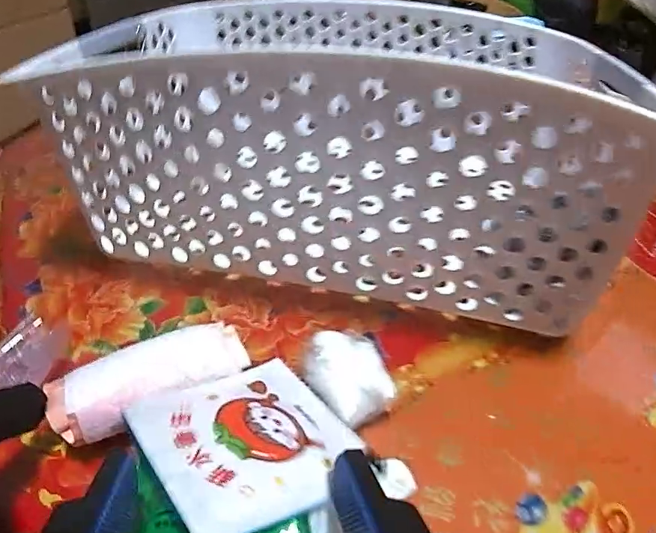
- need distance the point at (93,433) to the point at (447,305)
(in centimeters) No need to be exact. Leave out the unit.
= 15
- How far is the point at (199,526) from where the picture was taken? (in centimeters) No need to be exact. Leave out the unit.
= 10
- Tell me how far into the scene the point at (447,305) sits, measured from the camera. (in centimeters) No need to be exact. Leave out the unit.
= 20
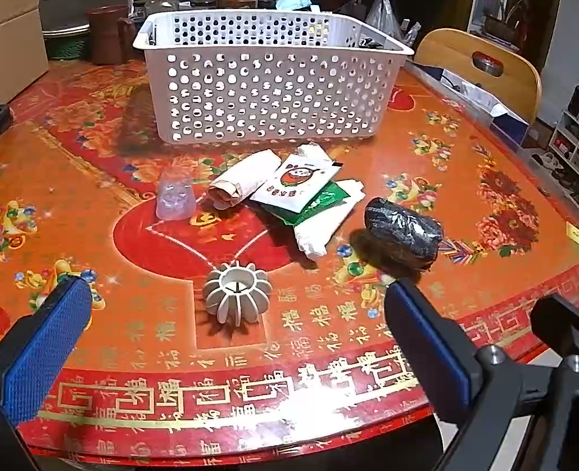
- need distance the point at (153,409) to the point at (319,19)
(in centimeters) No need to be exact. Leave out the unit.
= 52
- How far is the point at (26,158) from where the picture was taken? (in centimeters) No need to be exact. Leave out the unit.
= 31
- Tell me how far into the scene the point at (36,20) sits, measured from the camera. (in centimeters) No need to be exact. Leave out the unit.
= 40
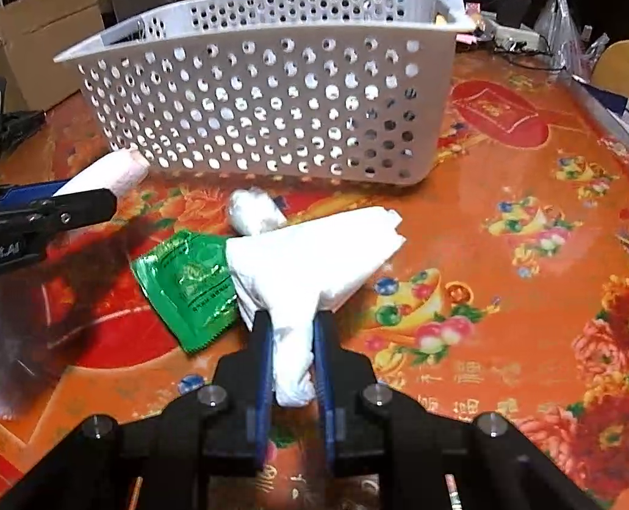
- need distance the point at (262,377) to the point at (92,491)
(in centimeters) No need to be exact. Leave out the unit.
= 5
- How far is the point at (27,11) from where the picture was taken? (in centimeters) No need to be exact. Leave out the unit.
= 34
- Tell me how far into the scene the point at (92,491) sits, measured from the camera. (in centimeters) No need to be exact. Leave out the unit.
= 5
